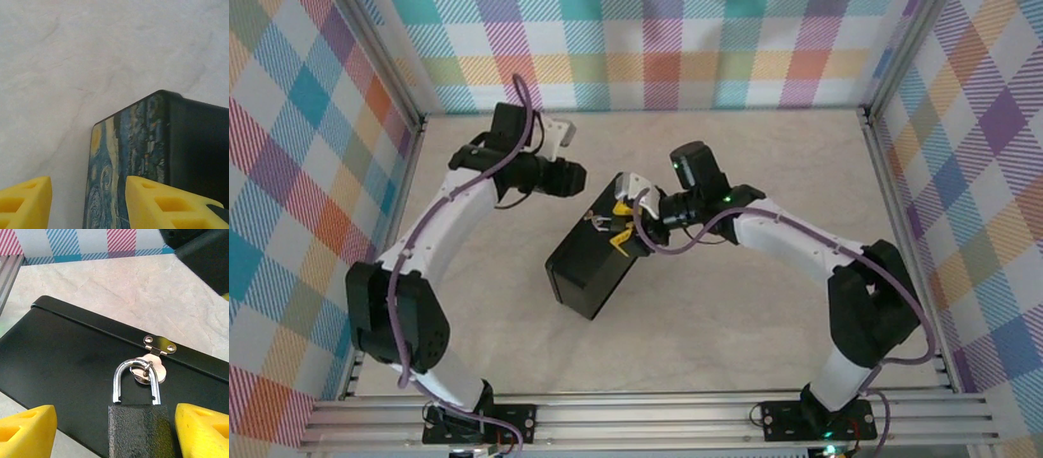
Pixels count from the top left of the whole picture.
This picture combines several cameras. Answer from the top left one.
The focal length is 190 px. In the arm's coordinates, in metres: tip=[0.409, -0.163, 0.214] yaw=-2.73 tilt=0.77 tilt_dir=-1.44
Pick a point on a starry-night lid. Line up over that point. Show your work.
Starry-night lid: pixel (128, 143)
Going straight down, the gripper lands at: (54, 174)
Offset right in the image ~ 0.057 m
Offset up in the image ~ 0.031 m
Image right, in the arm's axes = (cos(yaw), sin(yaw)) = (cos(-2.73), sin(-2.73)) = (-0.916, -0.400)
Image up, in the arm's axes = (-sin(yaw), cos(yaw)) = (0.400, -0.916)
Move = offset right * image right + offset up * image up = 0.057 * (-0.916, -0.400) + 0.031 * (0.400, -0.916) = (-0.040, -0.051) m
Goal = tip + move = (0.409, -0.163) + (-0.040, -0.051) = (0.369, -0.214) m
Length of the move = sqrt((-0.040)**2 + (-0.051)**2) = 0.065 m
Lined up already (within 0.02 m)? 0.065 >= 0.02, so no
